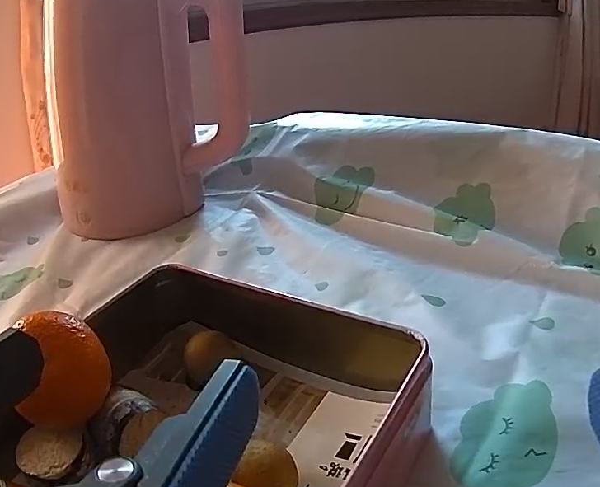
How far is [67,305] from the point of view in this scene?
31.7cm

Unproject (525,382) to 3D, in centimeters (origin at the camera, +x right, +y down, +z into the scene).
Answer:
(10.2, 6.6, 21.2)

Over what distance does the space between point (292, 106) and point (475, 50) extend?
0.80 meters

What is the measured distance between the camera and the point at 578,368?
0.21 m

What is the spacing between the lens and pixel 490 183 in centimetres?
34.4

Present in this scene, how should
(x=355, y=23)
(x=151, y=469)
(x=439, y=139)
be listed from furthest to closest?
(x=355, y=23) → (x=439, y=139) → (x=151, y=469)

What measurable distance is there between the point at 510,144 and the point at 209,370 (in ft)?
0.87

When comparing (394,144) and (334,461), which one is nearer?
(334,461)

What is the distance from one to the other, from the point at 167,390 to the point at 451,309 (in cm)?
15.8

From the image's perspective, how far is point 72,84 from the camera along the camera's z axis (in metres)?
0.36

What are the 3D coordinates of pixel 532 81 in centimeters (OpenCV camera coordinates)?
(98.0, -70.8, 193.7)

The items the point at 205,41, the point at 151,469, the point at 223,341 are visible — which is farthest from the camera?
the point at 205,41

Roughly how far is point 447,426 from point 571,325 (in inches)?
3.96

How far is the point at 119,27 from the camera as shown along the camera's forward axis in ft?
1.12

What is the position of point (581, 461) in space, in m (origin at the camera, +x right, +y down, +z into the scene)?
(0.108, 0.091, 0.167)

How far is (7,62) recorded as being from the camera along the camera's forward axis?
869 mm

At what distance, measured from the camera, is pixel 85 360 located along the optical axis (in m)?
0.18

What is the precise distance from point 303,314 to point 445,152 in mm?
208

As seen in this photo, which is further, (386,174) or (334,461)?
(386,174)

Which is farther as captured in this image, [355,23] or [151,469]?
[355,23]

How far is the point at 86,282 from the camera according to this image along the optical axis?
342 millimetres

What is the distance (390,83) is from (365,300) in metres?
1.35

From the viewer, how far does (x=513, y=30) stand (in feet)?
5.79
